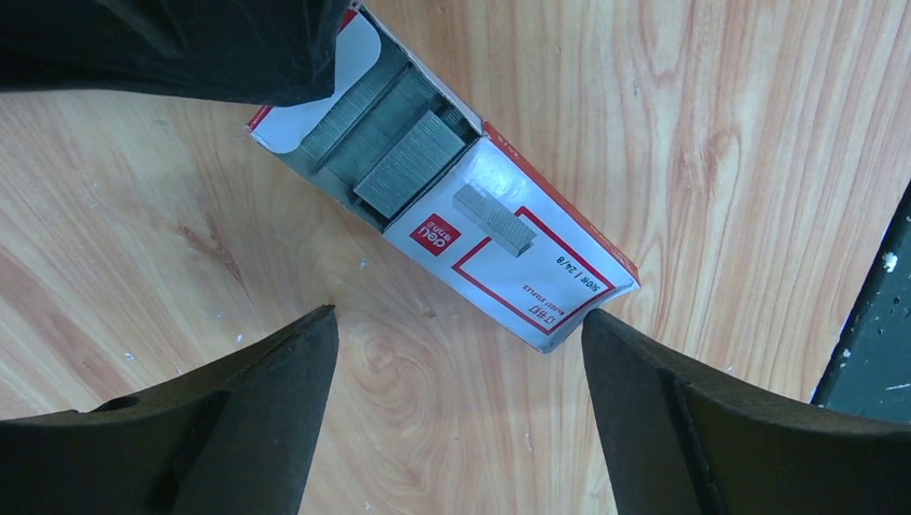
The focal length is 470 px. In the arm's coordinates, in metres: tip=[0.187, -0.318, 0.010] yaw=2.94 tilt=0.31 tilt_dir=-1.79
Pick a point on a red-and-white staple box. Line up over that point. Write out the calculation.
Red-and-white staple box: pixel (506, 258)
Spot straight below the gripper: (459, 308)
Gap right in the picture ≈ 0.012 m
Gap up in the picture ≈ 0.029 m
Picture right, in the arm's axes = (cos(yaw), sin(yaw)) = (cos(2.94), sin(2.94)) = (-0.980, 0.200)
Picture up, in the arm's axes = (-sin(yaw), cos(yaw)) = (-0.200, -0.980)
Move = gap right * picture right + gap up * picture up = 0.012 * (-0.980, 0.200) + 0.029 * (-0.200, -0.980) = (-0.018, -0.026) m
Goal = tip + move = (0.187, -0.318) + (-0.018, -0.026) = (0.169, -0.344) m
Distance to move = sqrt((-0.018)^2 + (-0.026)^2) = 0.032 m
Lined up before the move (within 0.02 m)? 0.032 >= 0.02, so no
